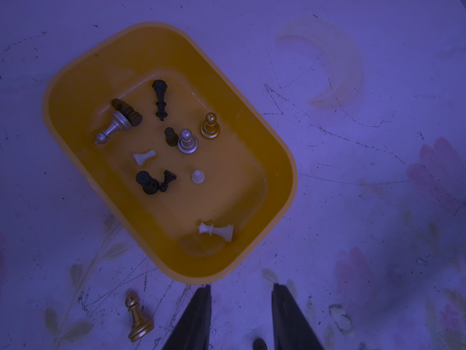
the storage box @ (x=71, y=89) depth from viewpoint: 220 mm
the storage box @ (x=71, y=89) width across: 163 mm
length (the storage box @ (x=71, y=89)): 245 mm
